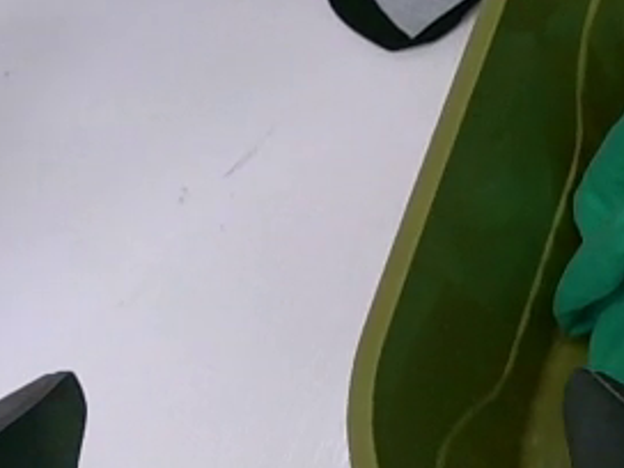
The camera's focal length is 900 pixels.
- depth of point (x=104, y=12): 65 centimetres.
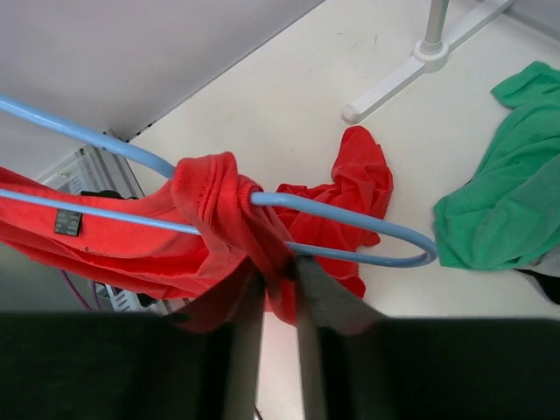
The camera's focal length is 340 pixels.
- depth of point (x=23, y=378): 3 centimetres.
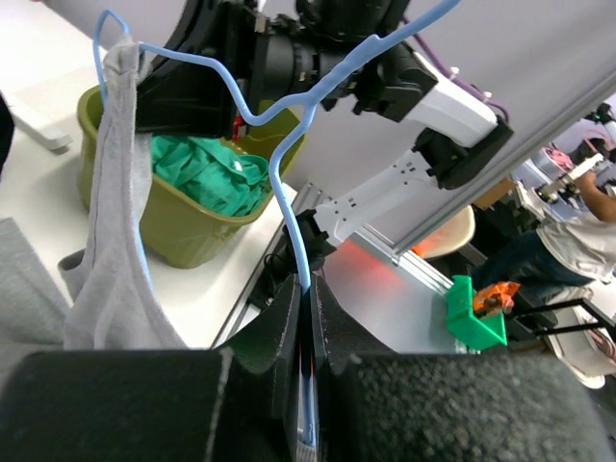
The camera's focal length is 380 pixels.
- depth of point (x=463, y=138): 49 centimetres.
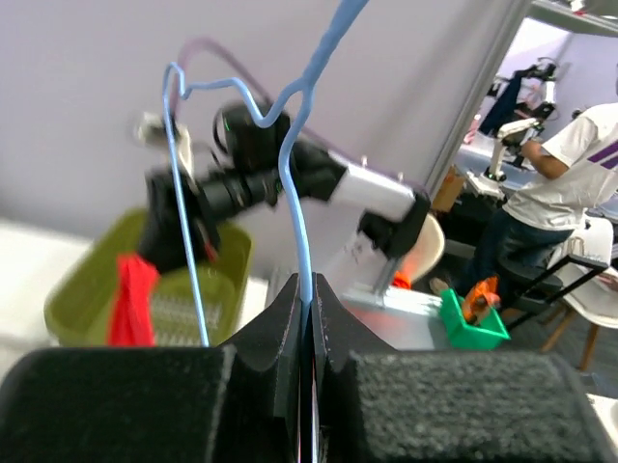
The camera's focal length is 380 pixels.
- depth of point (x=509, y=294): 186 centimetres.
